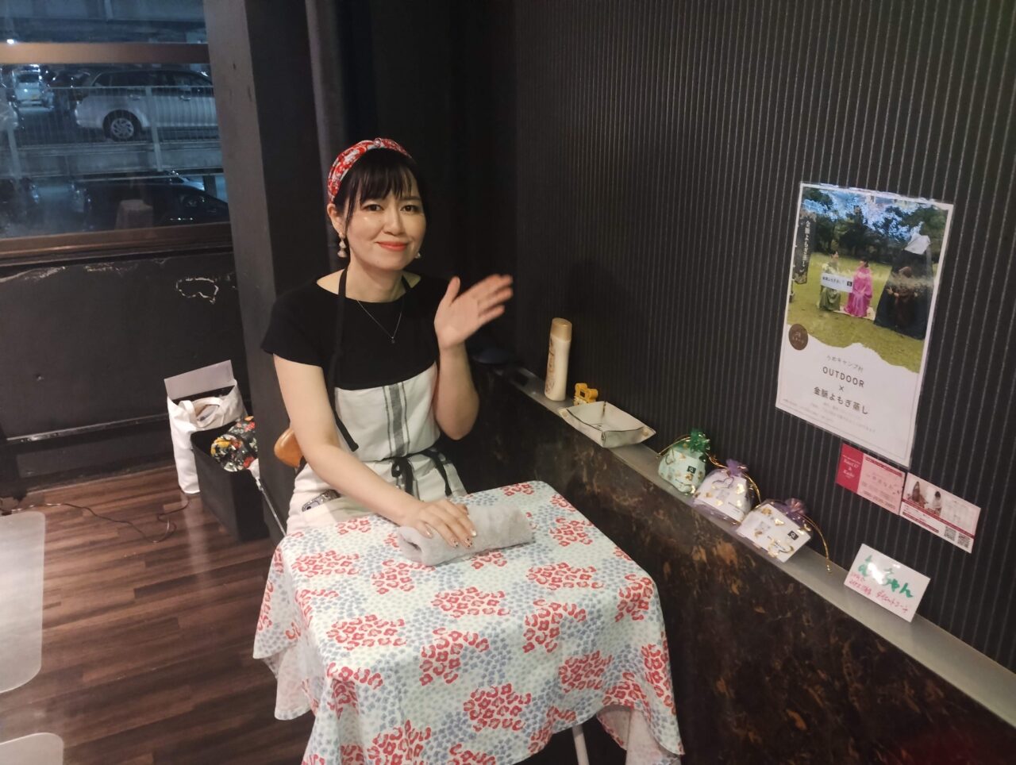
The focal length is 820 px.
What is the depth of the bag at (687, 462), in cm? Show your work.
Edges: (692, 430), (692, 495)
Physical size ≈ 10.1 cm
Size in the image = 495 - 430 = 65 px
Distance = focal length · physical size / size in the image = 820 · 10.1 / 65 = 127.4 cm
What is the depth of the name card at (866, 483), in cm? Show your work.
Edges: (838, 462), (902, 494)
Physical size ≈ 8.6 cm
Size in the image = √((902 - 838)² + (494 - 462)²) = 72 px
Distance = focal length · physical size / size in the image = 820 · 8.6 / 72 = 97.9 cm
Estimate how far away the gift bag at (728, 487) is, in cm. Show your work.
Edges: (741, 464), (716, 514)
Physical size ≈ 8.0 cm
Size in the image = √((741 - 716)² + (514 - 464)²) = 56 px
Distance = focal length · physical size / size in the image = 820 · 8.0 / 56 = 117.1 cm
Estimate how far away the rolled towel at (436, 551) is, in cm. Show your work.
Edges: (401, 549), (527, 517)
Physical size ≈ 20.9 cm
Size in the image = √((527 - 401)² + (549 - 517)²) = 130 px
Distance = focal length · physical size / size in the image = 820 · 20.9 / 130 = 131.8 cm
